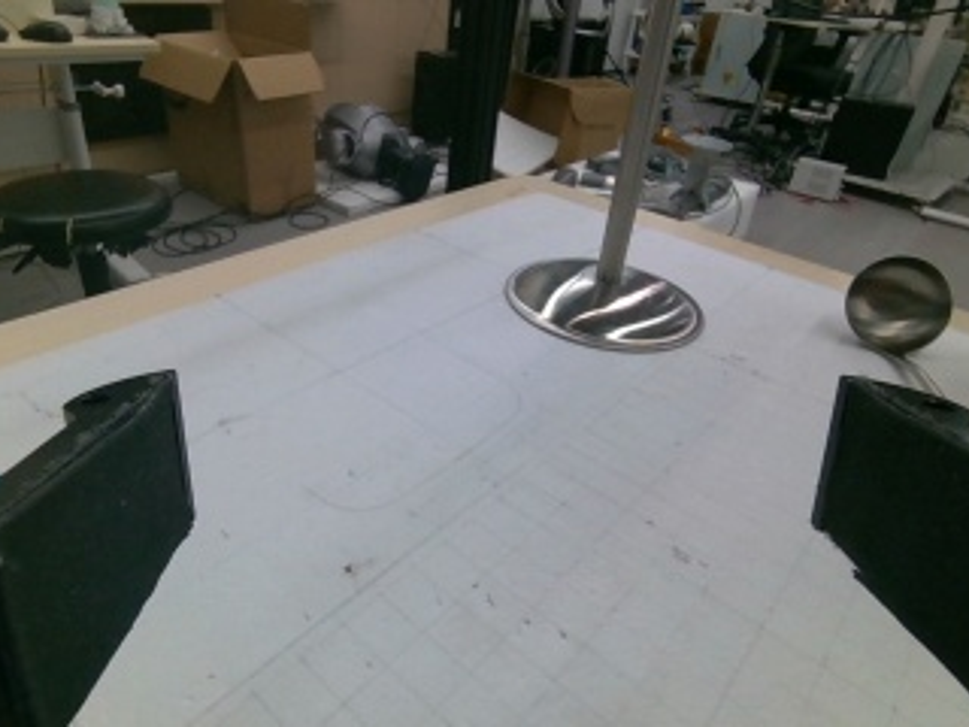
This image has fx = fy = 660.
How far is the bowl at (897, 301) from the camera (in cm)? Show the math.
Real size ≈ 7.1 cm
Edge pixels: (899, 255), (899, 352)
Size in the image = 352 − 255 = 97 px
Distance from the camera = focal length × real size ÷ size in the image = 660 × 7.1 ÷ 97 = 48.3 cm
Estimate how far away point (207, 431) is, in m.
0.342
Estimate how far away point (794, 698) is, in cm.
23.9
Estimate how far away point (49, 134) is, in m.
1.769
